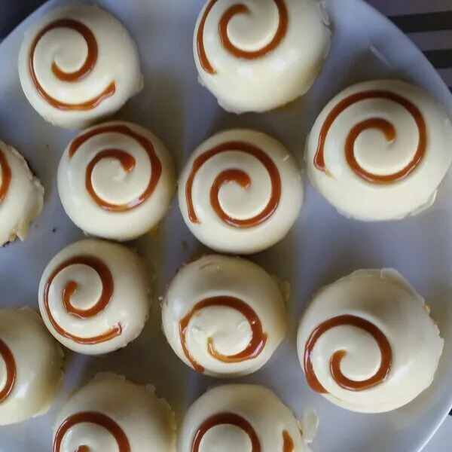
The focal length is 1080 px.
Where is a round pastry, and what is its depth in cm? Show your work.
Position in the image: (368, 343)
Edge pixels: (334, 284), (406, 403)
Apparent size = √((406 - 334)² + (403 - 284)²) = 139 px
Actual size ≈ 5.3 cm
Depth = focal length · actual size / apparent size = 1080 · 5.3 / 139 = 41.2 cm
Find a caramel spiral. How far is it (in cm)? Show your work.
Position in the image: (368, 126)
Edge pixels: (319, 138), (426, 135)
Apparent size = √((426 - 319)² + (138 - 135)²) = 107 px
Actual size ≈ 4.0 cm
Depth = focal length · actual size / apparent size = 1080 · 4.0 / 107 = 40.4 cm
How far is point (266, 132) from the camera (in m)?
0.445
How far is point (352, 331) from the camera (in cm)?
40.4
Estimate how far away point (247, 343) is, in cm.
41.7
